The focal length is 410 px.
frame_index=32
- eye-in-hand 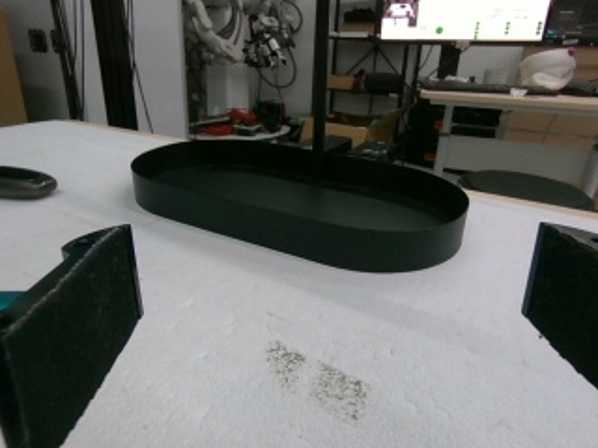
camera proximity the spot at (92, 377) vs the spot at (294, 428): the spot at (92, 377)
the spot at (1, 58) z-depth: 1.90 meters
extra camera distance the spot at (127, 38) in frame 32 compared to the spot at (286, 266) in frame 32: 1.23 meters
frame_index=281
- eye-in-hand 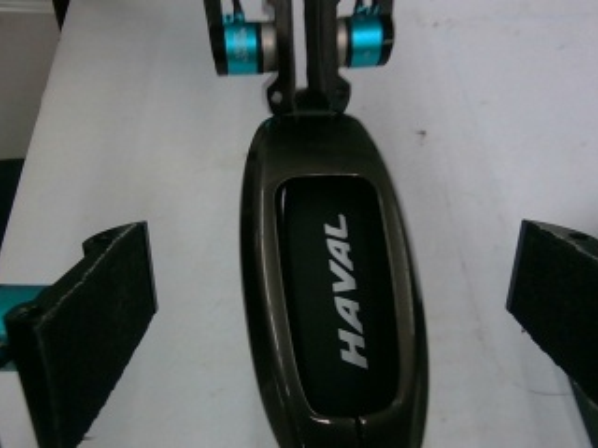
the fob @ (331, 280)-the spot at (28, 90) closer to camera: the fob @ (331, 280)
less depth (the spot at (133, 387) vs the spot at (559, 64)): the spot at (133, 387)
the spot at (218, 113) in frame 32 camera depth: 3.44 meters
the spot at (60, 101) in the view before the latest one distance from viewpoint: 2.34 meters
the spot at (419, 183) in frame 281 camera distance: 0.26 meters
